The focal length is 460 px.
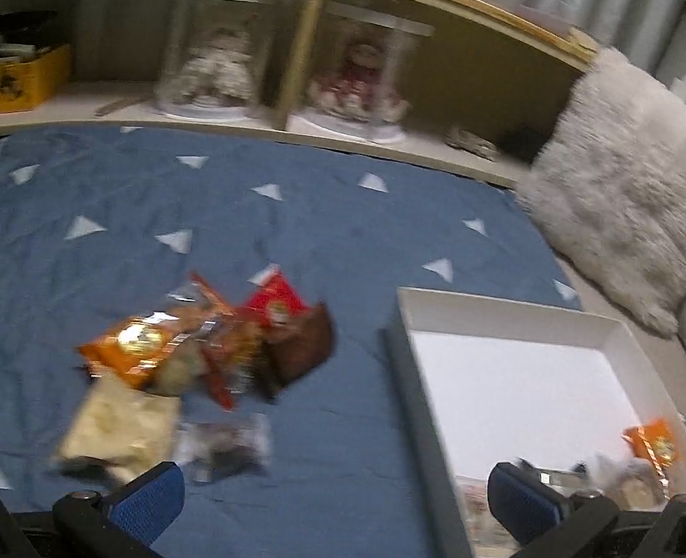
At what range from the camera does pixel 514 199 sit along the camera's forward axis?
73.4 centimetres

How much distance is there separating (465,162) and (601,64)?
1.029 ft

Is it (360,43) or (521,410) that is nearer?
(521,410)

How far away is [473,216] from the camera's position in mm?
652

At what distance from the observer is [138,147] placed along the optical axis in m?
0.548

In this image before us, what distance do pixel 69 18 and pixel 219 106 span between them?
0.443 metres

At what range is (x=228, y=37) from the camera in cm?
61.6

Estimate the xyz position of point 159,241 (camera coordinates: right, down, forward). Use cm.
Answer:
(-18.0, -4.1, 42.9)

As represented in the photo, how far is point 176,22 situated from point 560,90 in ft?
2.750

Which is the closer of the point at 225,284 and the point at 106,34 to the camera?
the point at 225,284

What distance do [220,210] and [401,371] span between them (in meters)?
0.263

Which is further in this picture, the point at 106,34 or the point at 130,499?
the point at 106,34

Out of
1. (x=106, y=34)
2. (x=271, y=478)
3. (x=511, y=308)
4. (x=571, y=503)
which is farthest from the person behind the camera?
(x=106, y=34)

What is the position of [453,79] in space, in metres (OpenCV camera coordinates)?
(0.232, -0.435, 0.904)

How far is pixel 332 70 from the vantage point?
721 mm

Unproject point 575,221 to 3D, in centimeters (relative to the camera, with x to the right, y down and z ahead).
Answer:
(36.1, -10.2, 65.3)

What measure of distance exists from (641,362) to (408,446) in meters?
0.330

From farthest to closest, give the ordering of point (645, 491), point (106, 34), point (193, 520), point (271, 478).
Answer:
point (106, 34), point (645, 491), point (271, 478), point (193, 520)

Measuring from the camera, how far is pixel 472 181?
73.7 cm

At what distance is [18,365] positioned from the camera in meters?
0.284

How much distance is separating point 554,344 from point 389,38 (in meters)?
0.495

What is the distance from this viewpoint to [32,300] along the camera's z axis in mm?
330

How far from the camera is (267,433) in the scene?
32.3 centimetres
